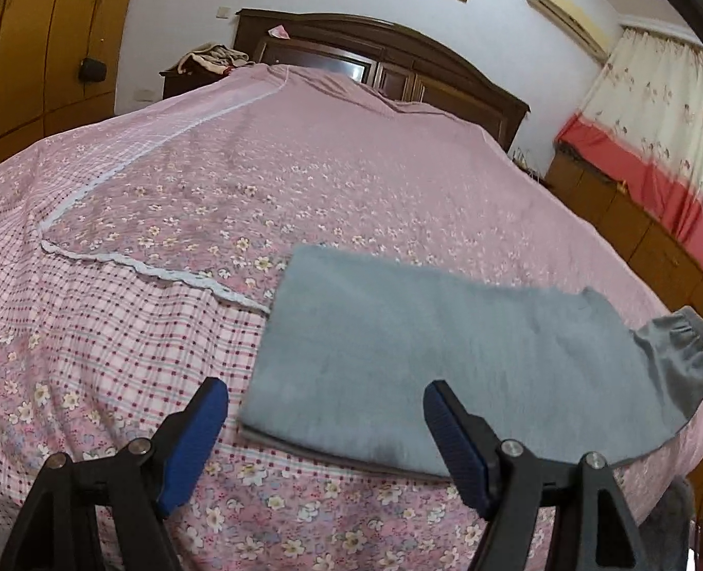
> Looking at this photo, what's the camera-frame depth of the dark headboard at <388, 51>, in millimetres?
1679 mm
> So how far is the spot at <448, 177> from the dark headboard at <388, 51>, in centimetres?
176.1 cm
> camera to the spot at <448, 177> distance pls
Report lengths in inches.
22.3 in
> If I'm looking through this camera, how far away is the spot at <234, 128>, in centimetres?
45.4 cm
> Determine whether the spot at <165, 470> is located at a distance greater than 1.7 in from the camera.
yes
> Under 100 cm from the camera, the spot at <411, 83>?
no
